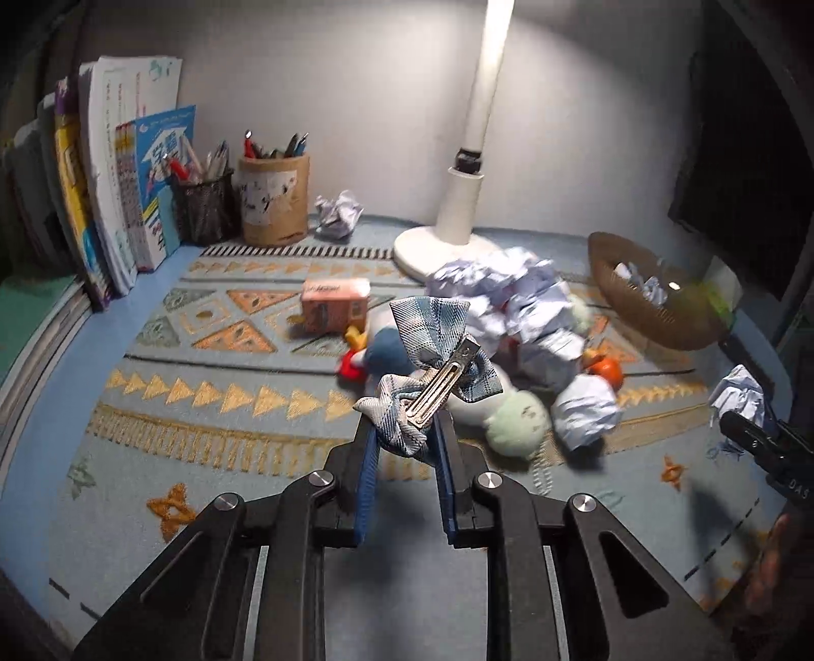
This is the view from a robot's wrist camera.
**closer to camera: the small orange box near x=335, y=306 or the white desk lamp near x=422, y=251?**
The small orange box

**More than 3 cm wide: is that true of the small orange box near x=335, y=306? (Y/N)**
Y

**Along the viewing direction, how far away is the blue checked bow hair clip near x=431, y=324 (cm)?**
Approximately 15.0 cm

